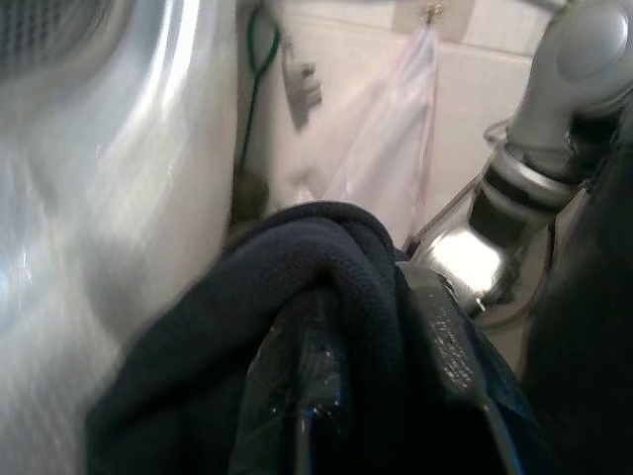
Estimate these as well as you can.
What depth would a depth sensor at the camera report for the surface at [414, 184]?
19.8 inches.

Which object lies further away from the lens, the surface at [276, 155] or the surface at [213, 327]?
The surface at [276, 155].

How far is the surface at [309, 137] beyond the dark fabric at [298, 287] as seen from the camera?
17.0 inches.

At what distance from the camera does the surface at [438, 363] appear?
2.4 inches.

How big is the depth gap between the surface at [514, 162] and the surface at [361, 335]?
7.2 inches.

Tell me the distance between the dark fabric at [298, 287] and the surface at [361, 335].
0.6 inches.

